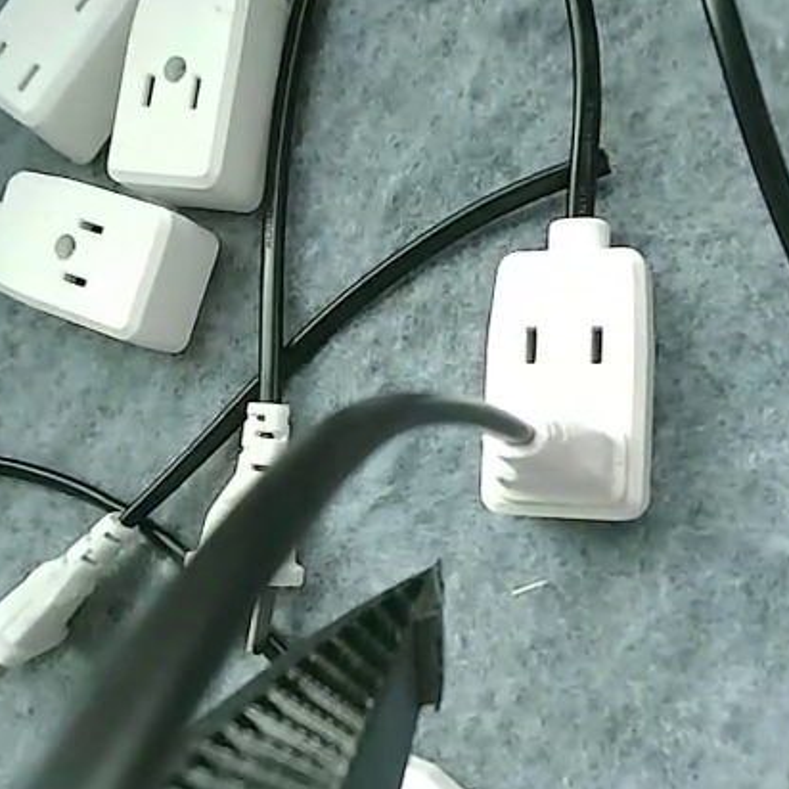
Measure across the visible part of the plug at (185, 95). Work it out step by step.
Physical span ~ 3.2 cm
Endpoints: (121, 87), (271, 106)
Apparent span = sqrt((271 - 121)**2 + (106 - 87)**2) = 151 px
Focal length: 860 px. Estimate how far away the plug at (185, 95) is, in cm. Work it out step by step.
Depth = focal length * physical span / apparent span = 860 * 3.2 / 151 = 18.2 cm
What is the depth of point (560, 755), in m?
0.170
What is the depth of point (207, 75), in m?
0.181
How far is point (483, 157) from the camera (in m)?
0.182
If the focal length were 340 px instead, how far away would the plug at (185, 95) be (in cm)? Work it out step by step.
Depth = focal length * physical span / apparent span = 340 * 3.2 / 151 = 7.2 cm
